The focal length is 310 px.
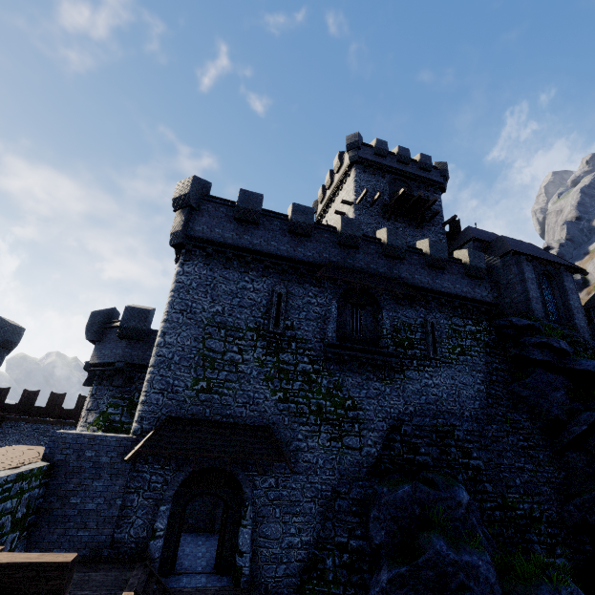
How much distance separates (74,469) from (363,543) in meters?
11.3

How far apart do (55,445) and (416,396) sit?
631 inches

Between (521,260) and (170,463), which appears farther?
(521,260)

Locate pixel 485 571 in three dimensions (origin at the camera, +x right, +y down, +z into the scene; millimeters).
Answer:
(6295, 9160, 10116)

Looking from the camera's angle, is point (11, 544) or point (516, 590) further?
point (516, 590)

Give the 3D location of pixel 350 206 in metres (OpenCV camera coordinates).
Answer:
(4.88, -8.47, 28.44)

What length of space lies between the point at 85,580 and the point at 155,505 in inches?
105

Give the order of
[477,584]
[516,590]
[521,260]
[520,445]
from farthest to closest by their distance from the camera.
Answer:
[521,260], [520,445], [516,590], [477,584]

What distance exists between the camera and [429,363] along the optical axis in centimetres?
1717

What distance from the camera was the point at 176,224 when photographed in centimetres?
1570

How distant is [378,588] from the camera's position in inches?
400

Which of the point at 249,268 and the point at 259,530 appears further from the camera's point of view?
the point at 249,268

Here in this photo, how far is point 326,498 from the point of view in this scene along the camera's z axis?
43.4ft

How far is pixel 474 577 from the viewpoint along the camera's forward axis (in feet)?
32.8

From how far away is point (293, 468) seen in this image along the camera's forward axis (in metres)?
12.4

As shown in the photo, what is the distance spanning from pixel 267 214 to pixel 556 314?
71.1ft

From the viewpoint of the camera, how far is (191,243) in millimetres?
15475

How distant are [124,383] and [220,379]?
22.4 ft

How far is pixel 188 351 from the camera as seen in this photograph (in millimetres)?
13866

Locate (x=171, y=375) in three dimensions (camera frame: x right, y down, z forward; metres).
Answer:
(-5.49, 3.39, 13.32)

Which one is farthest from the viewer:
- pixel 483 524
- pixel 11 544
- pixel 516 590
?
pixel 483 524

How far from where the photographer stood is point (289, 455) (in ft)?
44.2

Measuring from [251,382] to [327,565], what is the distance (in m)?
7.71
